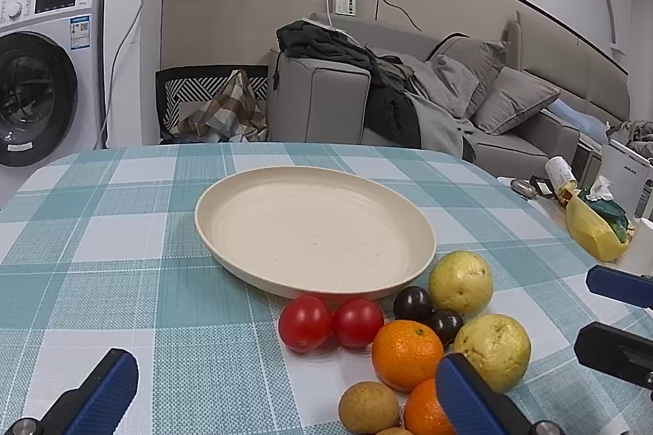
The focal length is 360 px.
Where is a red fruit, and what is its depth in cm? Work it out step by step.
Pixel: (357, 319)
Endpoints: (335, 334), (381, 311)
Size in the image = sqrt((381 - 335)^2 + (334 - 311)^2) = 51 px
Physical size: about 2.9 cm
Distance = focal length * physical size / size in the image = 360 * 2.9 / 51 = 20.5 cm
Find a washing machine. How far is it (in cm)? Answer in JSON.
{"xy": [29, 47], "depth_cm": 77.3}
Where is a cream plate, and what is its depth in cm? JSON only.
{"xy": [289, 230], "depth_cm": 30.5}
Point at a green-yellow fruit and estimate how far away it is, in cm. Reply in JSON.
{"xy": [460, 280], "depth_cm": 20.8}
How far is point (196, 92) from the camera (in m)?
1.50
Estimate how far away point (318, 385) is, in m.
0.18
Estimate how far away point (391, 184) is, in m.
0.42
